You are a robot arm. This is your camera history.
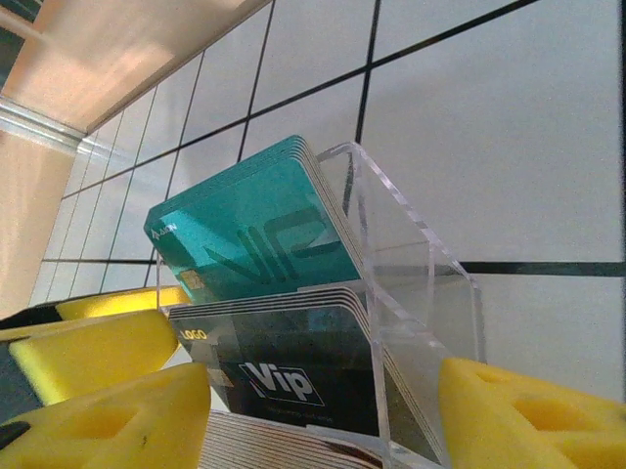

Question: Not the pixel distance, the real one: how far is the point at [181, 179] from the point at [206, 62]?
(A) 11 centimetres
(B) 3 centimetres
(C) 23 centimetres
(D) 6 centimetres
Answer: A

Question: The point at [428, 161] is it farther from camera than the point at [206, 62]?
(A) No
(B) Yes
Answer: A

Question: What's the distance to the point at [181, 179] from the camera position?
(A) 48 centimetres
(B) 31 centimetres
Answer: B

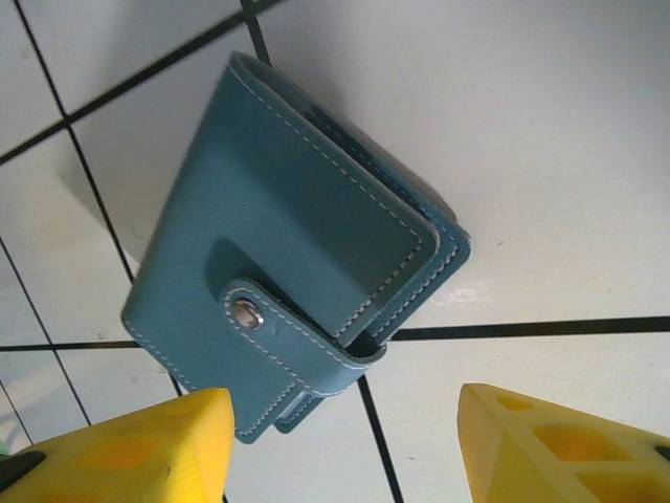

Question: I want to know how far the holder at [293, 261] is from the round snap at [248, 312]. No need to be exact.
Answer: 2 centimetres

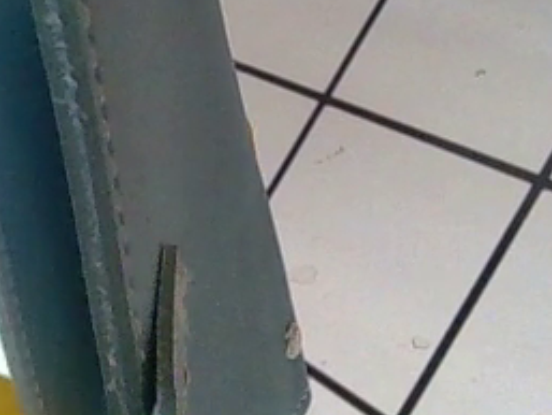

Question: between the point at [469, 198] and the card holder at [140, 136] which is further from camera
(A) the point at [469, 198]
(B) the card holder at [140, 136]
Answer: A

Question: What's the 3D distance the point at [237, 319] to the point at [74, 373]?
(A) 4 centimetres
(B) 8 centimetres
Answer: A

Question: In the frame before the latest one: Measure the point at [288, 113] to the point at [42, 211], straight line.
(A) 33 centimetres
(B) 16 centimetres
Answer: B

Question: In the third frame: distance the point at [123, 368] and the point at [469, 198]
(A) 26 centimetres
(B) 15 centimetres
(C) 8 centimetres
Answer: A

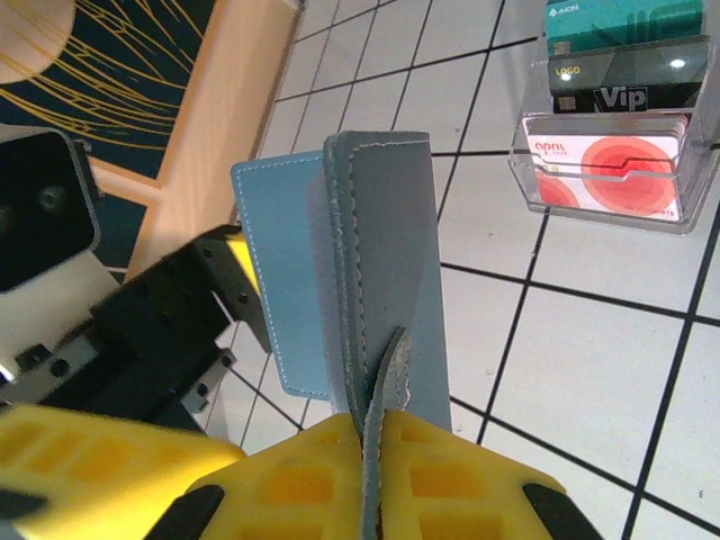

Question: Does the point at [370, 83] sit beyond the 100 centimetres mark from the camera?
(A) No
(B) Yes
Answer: A

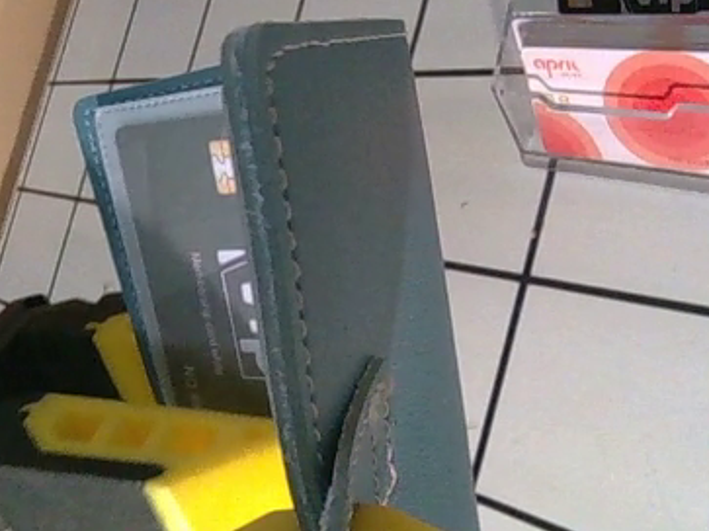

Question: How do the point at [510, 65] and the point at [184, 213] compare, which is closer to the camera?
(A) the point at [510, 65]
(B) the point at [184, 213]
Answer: B

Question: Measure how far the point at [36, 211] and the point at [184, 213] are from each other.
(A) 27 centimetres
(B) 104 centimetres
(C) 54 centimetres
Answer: C

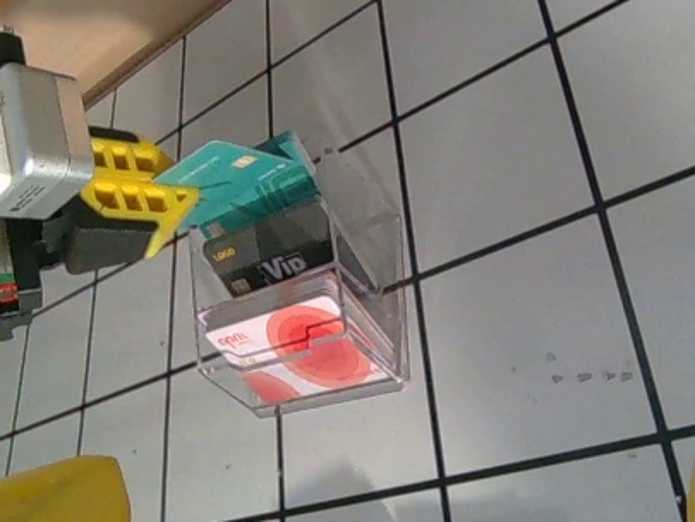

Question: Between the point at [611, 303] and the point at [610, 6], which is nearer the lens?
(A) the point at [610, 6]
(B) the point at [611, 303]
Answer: B

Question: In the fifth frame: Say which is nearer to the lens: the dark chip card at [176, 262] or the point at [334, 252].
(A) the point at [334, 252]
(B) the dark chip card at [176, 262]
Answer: A

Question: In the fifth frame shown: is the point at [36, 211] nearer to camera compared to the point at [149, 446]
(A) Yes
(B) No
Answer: B

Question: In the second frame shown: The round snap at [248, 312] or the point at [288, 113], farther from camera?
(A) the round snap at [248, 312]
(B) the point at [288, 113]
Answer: A

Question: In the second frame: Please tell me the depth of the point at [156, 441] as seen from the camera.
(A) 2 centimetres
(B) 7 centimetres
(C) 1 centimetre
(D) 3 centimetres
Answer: B

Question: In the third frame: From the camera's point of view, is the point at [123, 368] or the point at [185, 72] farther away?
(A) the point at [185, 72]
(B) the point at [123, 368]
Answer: A

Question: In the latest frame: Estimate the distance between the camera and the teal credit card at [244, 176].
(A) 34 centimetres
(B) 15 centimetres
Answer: A

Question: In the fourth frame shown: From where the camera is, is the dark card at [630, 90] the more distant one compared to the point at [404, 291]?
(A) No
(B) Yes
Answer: B

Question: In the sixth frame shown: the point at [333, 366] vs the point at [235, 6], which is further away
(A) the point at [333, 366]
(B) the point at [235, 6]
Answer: B

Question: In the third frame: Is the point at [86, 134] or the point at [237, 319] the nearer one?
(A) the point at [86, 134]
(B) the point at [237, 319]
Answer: A

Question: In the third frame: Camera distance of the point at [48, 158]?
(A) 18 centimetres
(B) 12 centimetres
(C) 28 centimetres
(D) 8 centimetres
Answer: D

